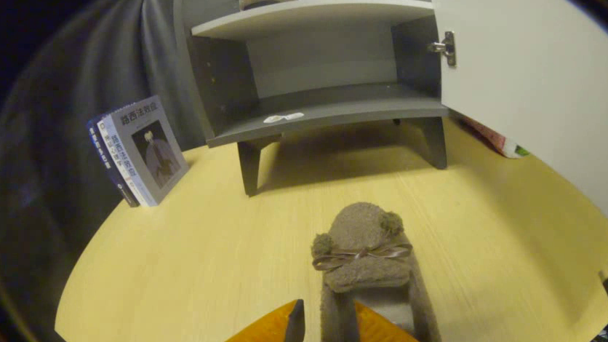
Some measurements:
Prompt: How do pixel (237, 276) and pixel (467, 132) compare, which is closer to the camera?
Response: pixel (237, 276)

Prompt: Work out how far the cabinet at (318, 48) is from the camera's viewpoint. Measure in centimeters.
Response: 50.6

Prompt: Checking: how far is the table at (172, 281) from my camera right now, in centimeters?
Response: 26.0

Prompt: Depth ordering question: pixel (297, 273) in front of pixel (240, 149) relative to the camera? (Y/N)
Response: Y

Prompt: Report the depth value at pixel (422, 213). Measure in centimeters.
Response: 28.4

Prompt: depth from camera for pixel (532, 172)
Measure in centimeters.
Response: 31.0

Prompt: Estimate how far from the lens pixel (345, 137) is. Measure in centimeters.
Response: 56.5

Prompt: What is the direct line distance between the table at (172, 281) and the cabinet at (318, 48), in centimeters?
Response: 60.0

